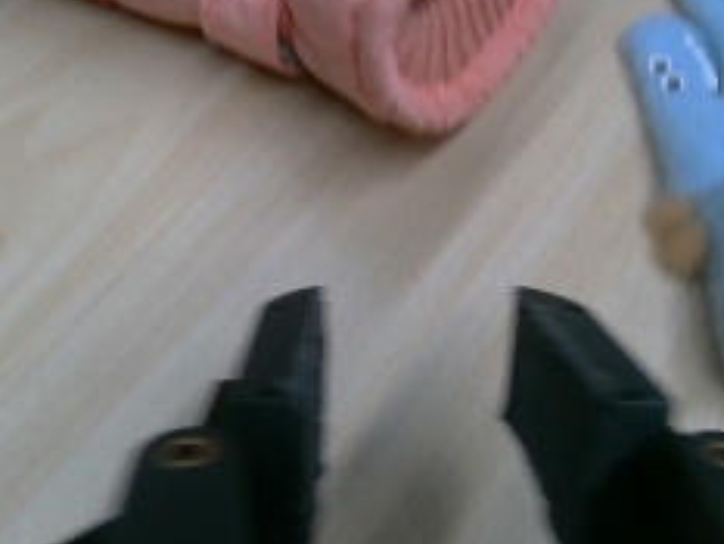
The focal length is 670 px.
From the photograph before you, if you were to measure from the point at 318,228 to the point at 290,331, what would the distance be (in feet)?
0.208

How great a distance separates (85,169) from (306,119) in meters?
0.053

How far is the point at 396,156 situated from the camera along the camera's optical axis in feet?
0.522

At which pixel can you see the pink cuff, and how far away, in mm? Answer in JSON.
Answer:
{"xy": [449, 7], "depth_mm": 155}

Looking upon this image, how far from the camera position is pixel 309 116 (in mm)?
165

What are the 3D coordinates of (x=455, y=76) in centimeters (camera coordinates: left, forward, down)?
(-2.0, 14.9, -4.3)

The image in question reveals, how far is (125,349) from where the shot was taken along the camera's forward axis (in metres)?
0.133

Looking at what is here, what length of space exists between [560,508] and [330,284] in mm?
73

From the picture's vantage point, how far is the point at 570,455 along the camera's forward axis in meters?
0.078

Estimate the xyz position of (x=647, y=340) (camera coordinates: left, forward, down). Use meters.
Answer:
(-0.058, 0.136, 0.014)

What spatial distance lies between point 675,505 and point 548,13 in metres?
0.134

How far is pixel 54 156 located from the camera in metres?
0.157

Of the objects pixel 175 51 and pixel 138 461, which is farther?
pixel 175 51

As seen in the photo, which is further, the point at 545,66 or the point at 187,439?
the point at 545,66

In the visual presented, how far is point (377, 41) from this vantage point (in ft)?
0.420

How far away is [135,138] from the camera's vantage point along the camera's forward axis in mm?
161

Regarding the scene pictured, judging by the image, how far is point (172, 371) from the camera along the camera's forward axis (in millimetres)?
131
